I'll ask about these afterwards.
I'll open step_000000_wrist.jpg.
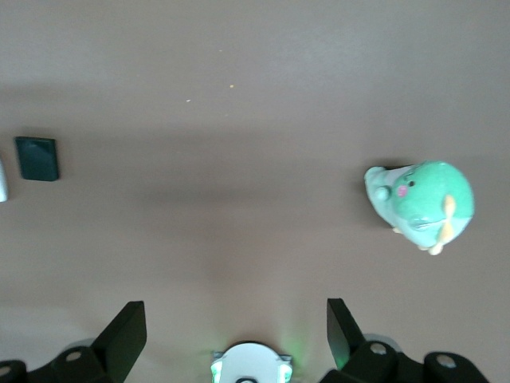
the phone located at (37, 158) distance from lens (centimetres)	58.7
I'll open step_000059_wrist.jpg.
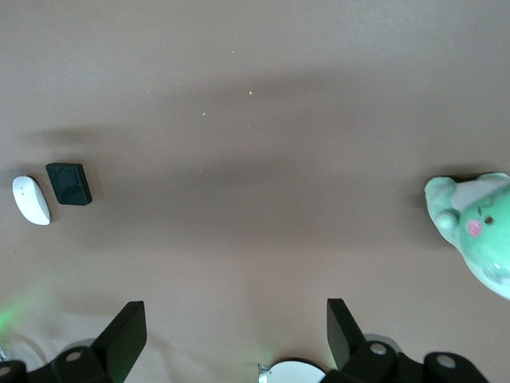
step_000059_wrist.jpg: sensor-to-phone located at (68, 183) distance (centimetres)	58.3
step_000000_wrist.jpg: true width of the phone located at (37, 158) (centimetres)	7.5
